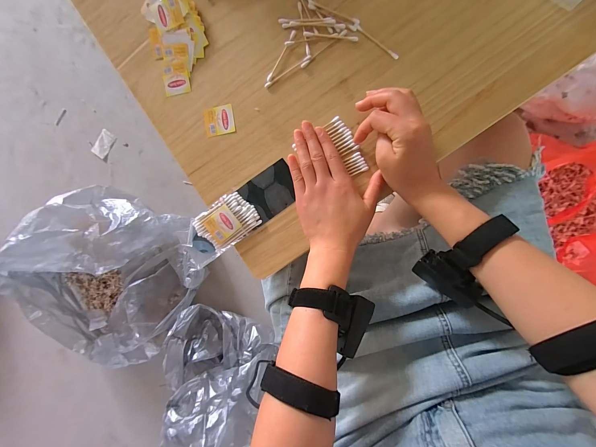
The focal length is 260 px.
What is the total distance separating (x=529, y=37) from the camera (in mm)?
307

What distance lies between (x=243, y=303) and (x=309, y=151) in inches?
28.49

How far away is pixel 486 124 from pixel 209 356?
94.6 cm

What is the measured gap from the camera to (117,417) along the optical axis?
109.7 cm

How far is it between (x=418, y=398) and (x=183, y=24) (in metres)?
0.56

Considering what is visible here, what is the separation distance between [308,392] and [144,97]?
438 millimetres

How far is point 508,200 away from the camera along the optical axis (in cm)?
34.0

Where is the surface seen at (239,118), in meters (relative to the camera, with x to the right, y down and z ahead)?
(-0.083, -0.149, 0.361)

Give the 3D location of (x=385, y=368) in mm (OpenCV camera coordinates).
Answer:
(112, 187, 328)

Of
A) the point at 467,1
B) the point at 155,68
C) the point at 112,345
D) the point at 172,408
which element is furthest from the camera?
the point at 112,345

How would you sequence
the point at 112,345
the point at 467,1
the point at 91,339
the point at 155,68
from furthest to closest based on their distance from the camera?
the point at 91,339 → the point at 112,345 → the point at 155,68 → the point at 467,1

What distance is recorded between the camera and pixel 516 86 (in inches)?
12.13

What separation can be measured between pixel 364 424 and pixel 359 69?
44.2cm

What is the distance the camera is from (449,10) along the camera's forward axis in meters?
0.31

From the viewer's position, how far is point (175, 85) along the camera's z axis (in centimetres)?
37.0

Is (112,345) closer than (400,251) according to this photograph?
No

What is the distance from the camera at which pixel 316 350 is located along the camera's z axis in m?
0.24

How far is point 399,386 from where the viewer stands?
30.4 cm

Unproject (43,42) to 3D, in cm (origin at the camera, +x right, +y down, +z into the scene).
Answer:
(-96.9, -69.0, 97.2)

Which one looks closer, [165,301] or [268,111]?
[268,111]

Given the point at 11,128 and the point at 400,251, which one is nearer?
the point at 400,251

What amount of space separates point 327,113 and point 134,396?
4.513 feet

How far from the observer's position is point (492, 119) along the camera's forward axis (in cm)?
31.3
